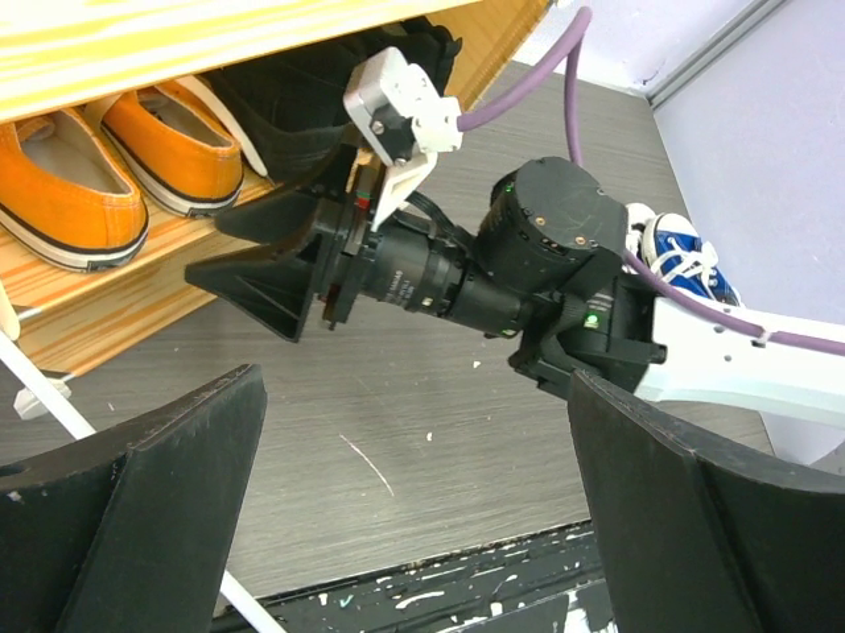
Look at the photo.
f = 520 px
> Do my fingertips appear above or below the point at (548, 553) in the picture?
Above
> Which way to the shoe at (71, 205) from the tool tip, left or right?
left
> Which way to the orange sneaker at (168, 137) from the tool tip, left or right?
left
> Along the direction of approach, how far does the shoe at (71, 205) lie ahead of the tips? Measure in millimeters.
131
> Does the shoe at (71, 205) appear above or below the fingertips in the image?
Above
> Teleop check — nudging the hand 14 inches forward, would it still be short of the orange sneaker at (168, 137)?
No
